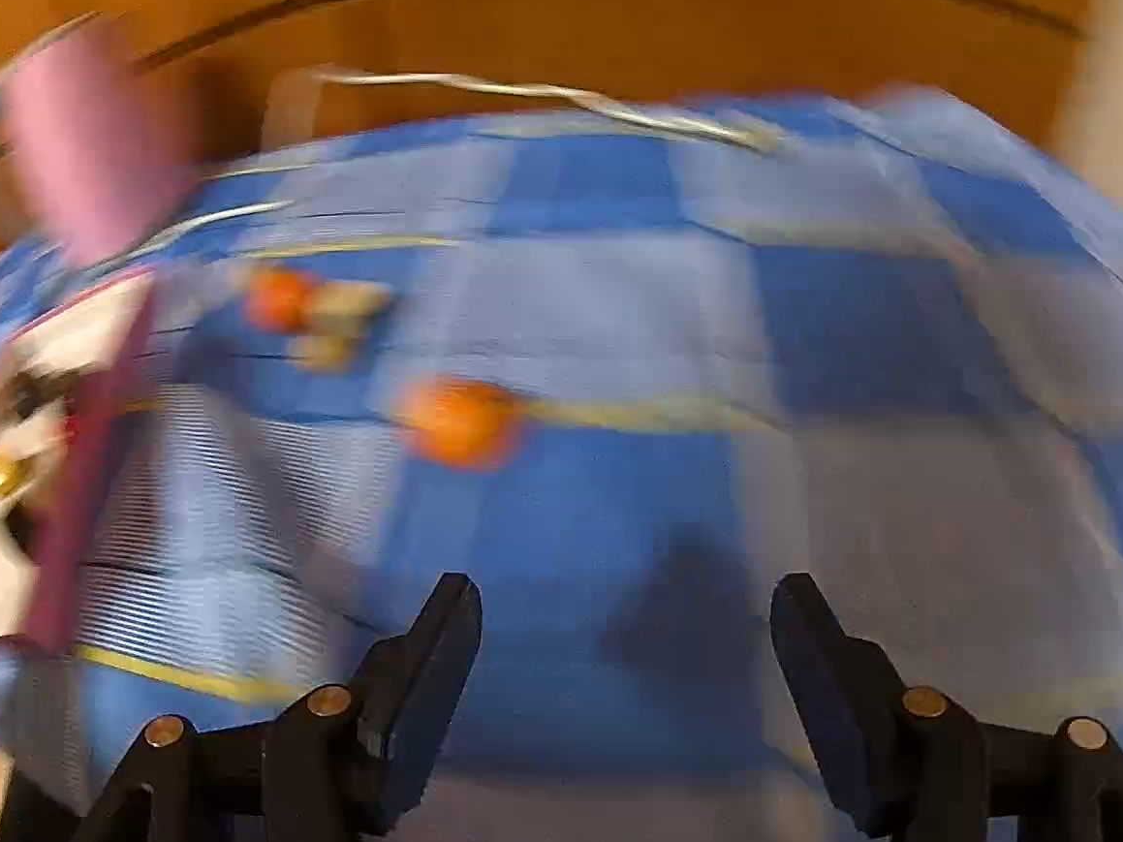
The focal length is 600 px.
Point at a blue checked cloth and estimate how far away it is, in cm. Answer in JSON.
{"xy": [888, 357], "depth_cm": 29.4}
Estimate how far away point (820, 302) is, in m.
0.32
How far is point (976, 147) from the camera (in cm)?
46.7
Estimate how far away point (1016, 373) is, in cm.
28.6
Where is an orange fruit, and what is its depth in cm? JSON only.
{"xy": [462, 422], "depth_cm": 23.2}
